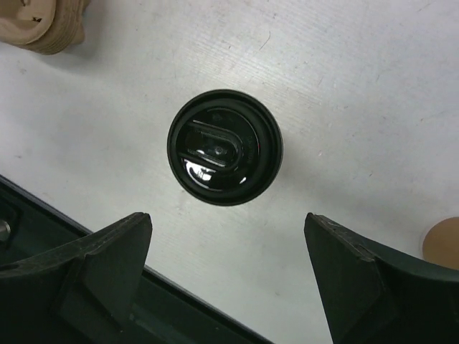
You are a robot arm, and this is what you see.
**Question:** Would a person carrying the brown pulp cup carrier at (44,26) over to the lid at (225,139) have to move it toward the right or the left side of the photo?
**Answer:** Right

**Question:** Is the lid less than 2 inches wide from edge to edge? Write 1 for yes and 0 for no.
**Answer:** 0

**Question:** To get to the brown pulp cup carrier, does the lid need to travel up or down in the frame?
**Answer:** Up

